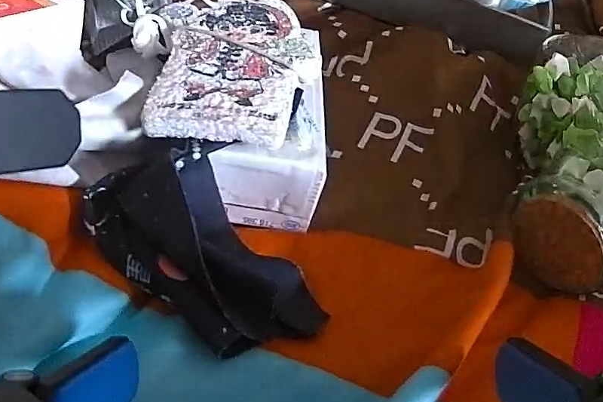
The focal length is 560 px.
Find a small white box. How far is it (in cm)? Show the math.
Position in the image: (270, 188)
Edge pixels: (210, 159), (325, 154)
Apparent span = √((325 − 210)² + (159 − 154)²) = 115 px
Real span ≈ 4.3 cm
Depth = focal length × real span ÷ apparent span = 560 × 4.3 ÷ 115 = 20.9 cm
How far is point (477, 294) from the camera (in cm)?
19.1
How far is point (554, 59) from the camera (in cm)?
25.5
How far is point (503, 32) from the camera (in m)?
0.310
